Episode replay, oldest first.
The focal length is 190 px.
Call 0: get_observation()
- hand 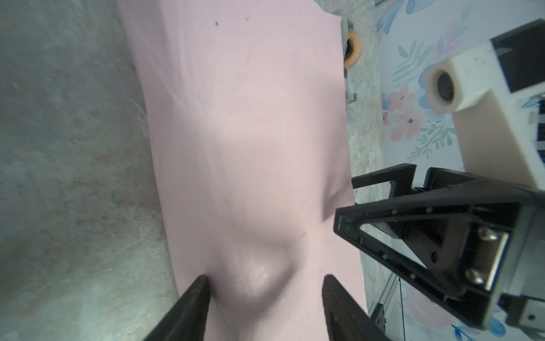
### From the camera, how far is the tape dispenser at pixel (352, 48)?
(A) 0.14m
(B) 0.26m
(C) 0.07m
(B) 0.26m

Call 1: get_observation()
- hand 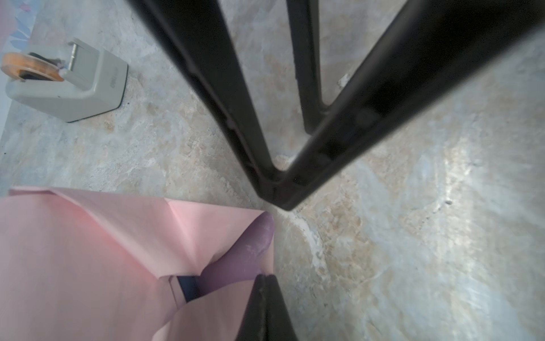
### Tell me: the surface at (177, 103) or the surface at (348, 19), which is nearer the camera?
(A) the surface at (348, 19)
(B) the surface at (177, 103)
(A) the surface at (348, 19)

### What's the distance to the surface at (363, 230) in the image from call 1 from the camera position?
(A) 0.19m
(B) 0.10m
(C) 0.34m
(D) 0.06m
(B) 0.10m

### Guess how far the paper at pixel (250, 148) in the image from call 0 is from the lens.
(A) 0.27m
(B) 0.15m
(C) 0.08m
(C) 0.08m

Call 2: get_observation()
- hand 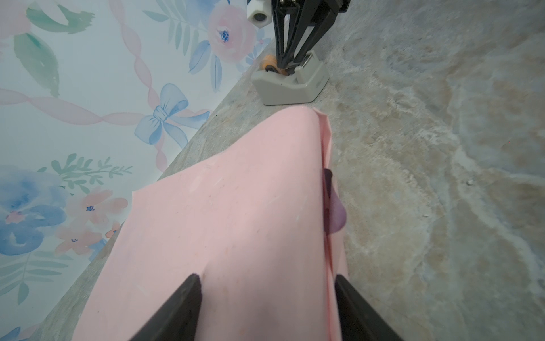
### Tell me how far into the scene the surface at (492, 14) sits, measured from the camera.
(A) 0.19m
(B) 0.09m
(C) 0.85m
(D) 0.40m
(A) 0.19m

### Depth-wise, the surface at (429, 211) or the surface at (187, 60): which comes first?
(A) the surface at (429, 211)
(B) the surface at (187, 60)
(A) the surface at (429, 211)

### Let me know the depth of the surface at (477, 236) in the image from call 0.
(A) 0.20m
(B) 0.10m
(B) 0.10m

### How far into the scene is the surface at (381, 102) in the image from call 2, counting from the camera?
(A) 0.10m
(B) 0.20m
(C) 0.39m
(B) 0.20m

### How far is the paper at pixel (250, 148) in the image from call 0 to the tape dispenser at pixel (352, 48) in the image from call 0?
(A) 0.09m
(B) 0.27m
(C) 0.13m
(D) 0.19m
(B) 0.27m

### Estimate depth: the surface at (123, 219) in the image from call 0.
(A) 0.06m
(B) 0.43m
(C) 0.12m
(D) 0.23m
(C) 0.12m

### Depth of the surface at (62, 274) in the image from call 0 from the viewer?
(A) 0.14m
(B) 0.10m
(B) 0.10m

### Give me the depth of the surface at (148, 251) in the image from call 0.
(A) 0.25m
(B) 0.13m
(B) 0.13m

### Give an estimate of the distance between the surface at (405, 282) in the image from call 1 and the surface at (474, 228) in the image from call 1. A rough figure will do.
0.04m

